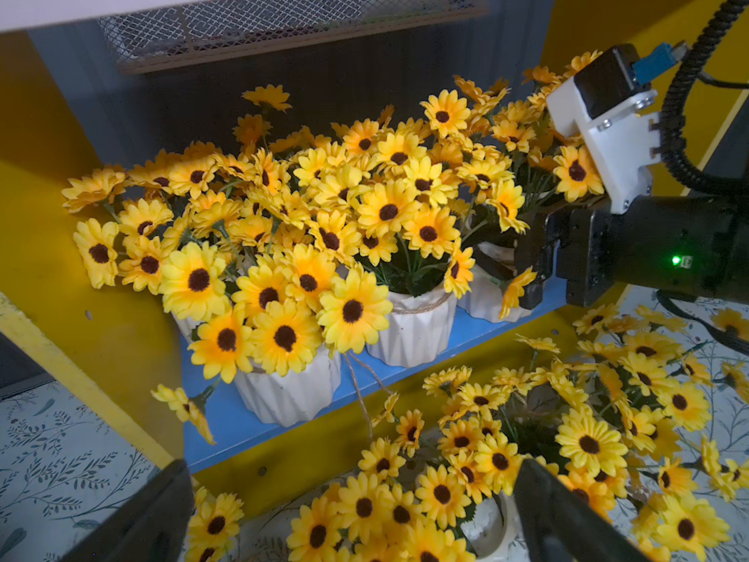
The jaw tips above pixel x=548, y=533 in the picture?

Yes.

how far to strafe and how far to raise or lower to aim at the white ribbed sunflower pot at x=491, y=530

Shift it 11.7 centimetres right and 20.7 centimetres down.

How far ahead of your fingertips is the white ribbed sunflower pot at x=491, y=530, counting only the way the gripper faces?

Approximately 9.9 centimetres.

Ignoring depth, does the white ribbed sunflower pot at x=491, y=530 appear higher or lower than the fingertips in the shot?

The white ribbed sunflower pot at x=491, y=530 is lower in the shot.

